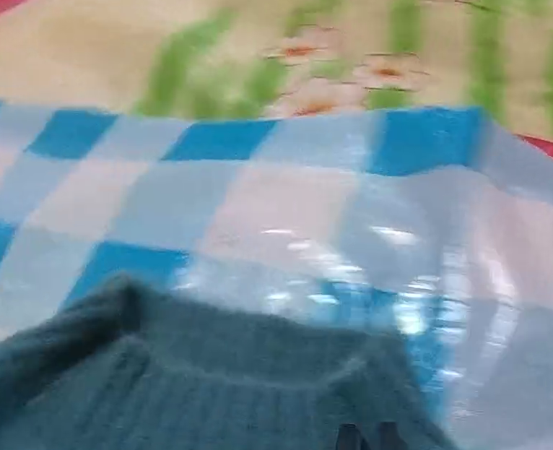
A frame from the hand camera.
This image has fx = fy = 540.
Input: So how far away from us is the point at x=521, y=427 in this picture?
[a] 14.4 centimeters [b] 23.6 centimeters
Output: a
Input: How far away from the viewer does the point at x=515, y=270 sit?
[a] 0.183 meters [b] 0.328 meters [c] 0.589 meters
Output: a
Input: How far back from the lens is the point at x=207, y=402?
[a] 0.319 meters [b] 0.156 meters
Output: b
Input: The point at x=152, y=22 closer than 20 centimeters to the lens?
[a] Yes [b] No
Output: b
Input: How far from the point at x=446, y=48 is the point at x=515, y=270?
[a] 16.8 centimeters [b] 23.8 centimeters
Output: a
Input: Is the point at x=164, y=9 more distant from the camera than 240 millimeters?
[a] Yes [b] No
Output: a
